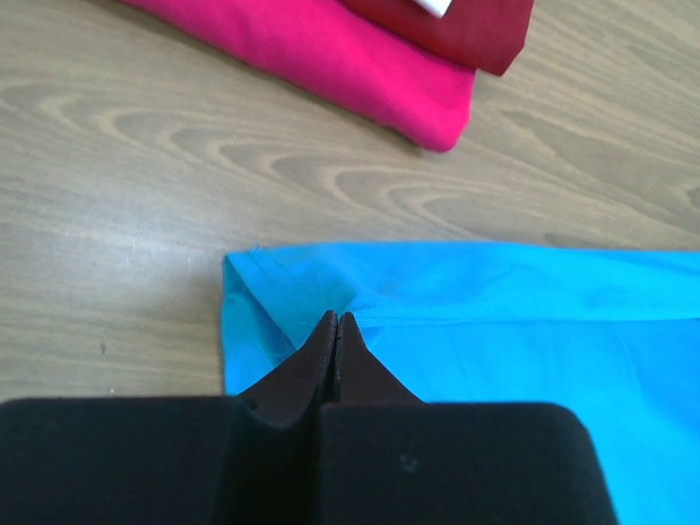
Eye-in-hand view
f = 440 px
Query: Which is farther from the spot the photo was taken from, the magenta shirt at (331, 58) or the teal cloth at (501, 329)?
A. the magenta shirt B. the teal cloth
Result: B. the teal cloth
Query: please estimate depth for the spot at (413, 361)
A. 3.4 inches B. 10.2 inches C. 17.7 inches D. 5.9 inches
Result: B. 10.2 inches
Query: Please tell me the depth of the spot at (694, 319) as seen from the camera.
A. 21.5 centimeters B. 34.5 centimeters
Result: B. 34.5 centimeters
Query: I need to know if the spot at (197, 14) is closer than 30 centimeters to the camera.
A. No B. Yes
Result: B. Yes
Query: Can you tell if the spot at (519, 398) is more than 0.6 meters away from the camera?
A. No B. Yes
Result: A. No
